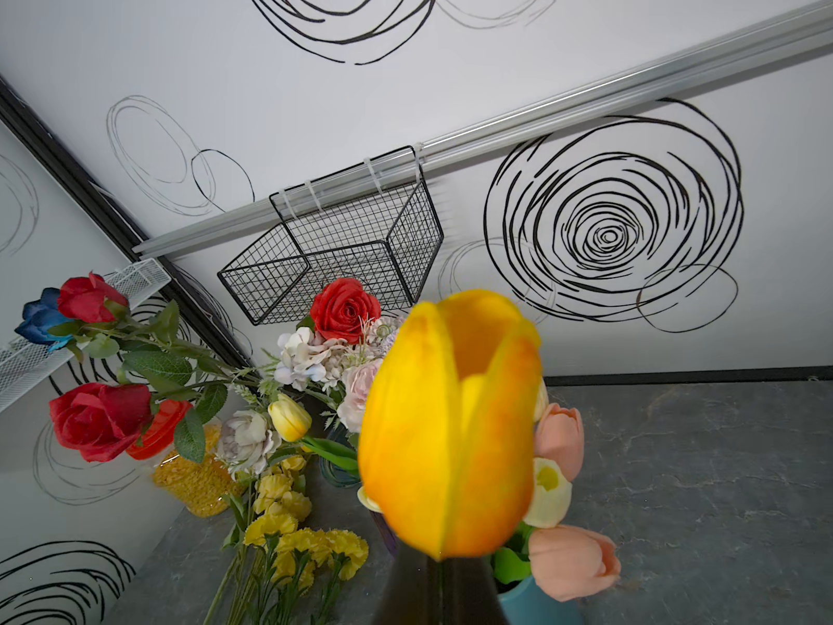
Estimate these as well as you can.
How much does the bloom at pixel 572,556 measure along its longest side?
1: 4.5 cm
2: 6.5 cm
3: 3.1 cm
1: 4.5 cm
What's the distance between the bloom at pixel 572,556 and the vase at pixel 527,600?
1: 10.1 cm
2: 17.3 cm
1: 10.1 cm
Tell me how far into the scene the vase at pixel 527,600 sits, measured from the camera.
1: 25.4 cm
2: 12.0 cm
1: 25.4 cm
